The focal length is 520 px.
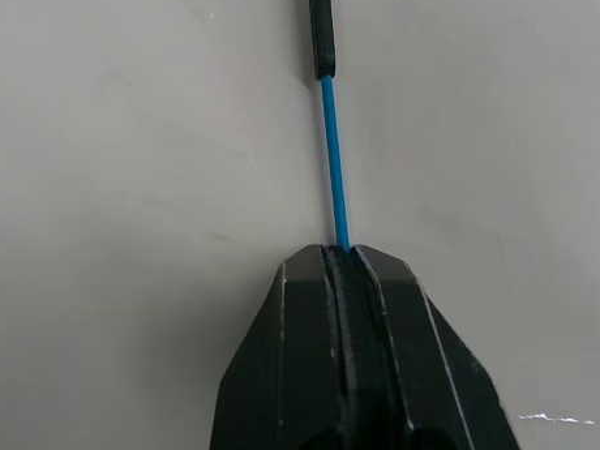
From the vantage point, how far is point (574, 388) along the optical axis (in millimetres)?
98

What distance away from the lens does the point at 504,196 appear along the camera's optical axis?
0.102 meters

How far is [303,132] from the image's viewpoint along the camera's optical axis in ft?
0.336

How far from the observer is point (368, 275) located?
0.248 feet

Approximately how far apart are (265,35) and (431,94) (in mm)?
36

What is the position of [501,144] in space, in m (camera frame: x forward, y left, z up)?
(0.103, -0.041, 0.017)

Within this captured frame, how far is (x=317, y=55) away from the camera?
10.0 cm

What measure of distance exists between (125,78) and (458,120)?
68 millimetres

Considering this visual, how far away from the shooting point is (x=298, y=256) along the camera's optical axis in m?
0.080

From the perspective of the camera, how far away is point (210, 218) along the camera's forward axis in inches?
3.95

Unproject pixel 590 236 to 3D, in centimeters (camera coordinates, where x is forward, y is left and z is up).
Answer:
(10.2, -6.0, -0.2)

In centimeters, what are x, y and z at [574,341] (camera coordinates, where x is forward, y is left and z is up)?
(10.0, -5.5, -2.3)

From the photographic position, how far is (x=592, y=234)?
0.103 m

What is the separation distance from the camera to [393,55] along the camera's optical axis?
0.106 metres

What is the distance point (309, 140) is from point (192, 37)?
3.2 cm

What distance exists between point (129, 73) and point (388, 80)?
0.173 ft
